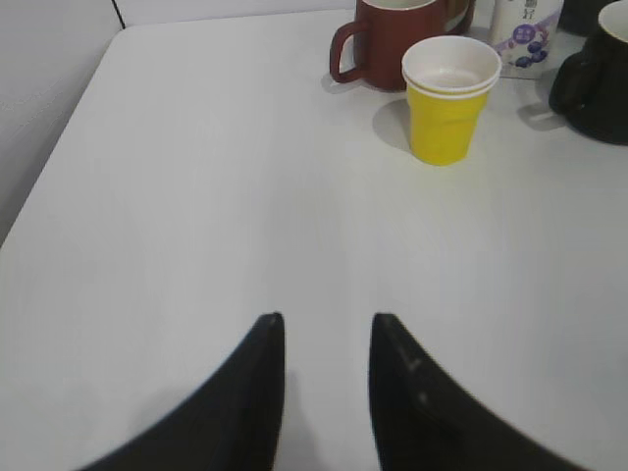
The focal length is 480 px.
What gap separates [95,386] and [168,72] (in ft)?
1.178

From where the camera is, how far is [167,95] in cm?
51.0

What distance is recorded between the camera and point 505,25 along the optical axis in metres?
0.445

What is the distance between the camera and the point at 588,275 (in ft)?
1.070

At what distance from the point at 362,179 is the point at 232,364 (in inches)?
12.83

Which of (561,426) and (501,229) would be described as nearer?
(561,426)

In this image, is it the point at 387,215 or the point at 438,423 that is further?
the point at 387,215

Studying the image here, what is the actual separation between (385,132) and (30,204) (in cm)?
31.6

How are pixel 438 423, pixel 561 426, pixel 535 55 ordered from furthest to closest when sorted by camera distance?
pixel 535 55 → pixel 561 426 → pixel 438 423

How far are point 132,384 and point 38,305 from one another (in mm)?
103

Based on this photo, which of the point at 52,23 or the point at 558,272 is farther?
the point at 52,23

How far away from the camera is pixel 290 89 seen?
1.640 ft

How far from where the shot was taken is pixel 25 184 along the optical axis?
1.659 ft

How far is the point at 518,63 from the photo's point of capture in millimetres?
466

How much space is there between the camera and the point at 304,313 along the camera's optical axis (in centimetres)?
32.4

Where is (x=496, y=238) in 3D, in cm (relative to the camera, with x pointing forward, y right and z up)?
(35.2, 13.2, -1.4)

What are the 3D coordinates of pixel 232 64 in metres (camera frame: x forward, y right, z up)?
(0.542, -0.092, 0.174)

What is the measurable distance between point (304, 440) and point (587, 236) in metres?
0.241

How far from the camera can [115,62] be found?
56.5 cm

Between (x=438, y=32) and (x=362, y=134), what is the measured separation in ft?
0.388

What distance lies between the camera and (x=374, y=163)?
41.7 cm

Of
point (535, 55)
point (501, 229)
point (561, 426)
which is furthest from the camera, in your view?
point (535, 55)

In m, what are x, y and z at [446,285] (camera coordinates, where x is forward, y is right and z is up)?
(0.329, 0.091, -0.045)
